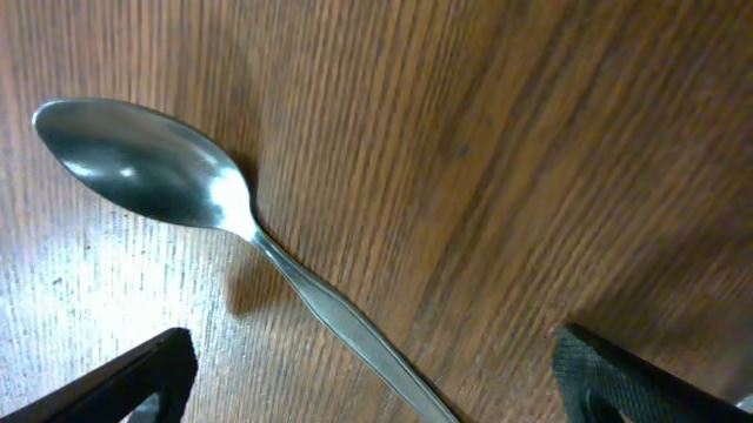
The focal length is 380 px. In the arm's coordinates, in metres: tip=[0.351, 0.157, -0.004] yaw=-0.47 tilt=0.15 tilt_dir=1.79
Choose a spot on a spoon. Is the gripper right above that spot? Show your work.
Spoon: at (147, 162)
Where the gripper would land: (375, 330)
Gap right in the picture ≈ -0.046 m
Gap up in the picture ≈ 0.046 m
Picture right, in the arm's axes = (cos(yaw), sin(yaw)) = (cos(-0.47), sin(-0.47)) = (0.892, -0.453)
Picture up, in the arm's axes = (-sin(yaw), cos(yaw)) = (0.453, 0.892)
Move = gap right * picture right + gap up * picture up = -0.046 * (0.892, -0.453) + 0.046 * (0.453, 0.892) = (-0.020, 0.062) m
Target = tip + move = (0.351, 0.157) + (-0.020, 0.062) = (0.331, 0.219) m
Distance to move = sqrt((-0.020)^2 + 0.062^2) = 0.065 m
Lined up (within 0.02 m)? 0.065 >= 0.02, so no
